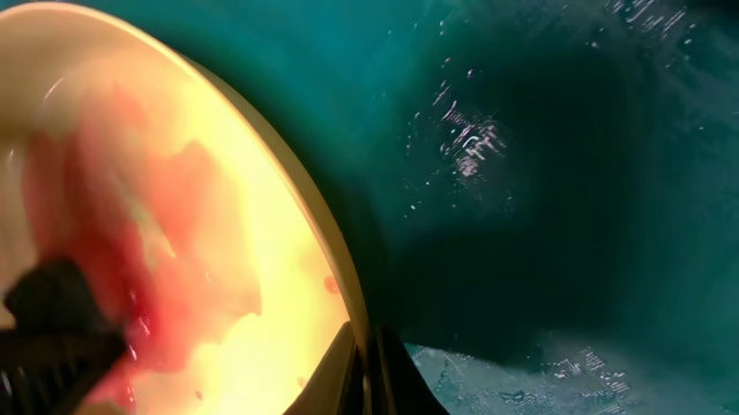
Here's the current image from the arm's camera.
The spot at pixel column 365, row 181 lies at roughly 0.092 m from the camera.
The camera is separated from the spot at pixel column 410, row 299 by 0.096 m.
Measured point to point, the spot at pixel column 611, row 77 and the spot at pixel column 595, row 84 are 0.003 m apart.
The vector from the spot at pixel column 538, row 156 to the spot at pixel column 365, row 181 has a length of 0.039 m.
